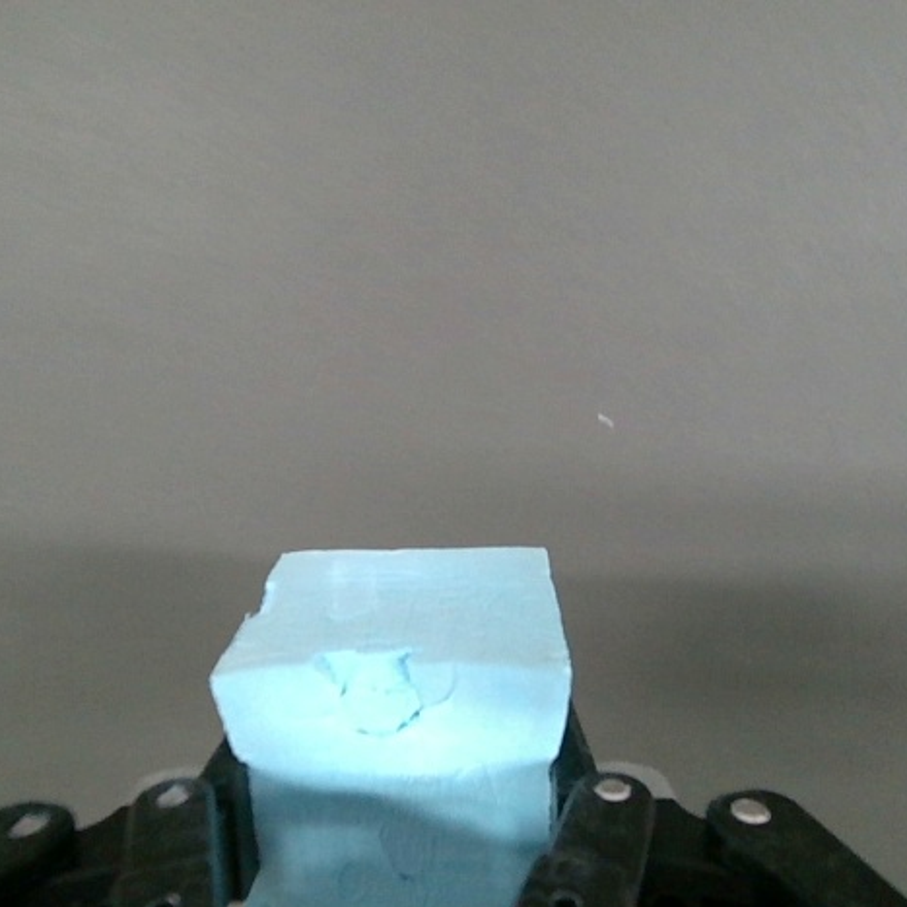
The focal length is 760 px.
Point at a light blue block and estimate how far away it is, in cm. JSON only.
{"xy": [391, 694], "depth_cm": 12.1}
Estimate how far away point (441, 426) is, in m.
0.360
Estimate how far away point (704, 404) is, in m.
0.361
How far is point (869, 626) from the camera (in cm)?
38.2
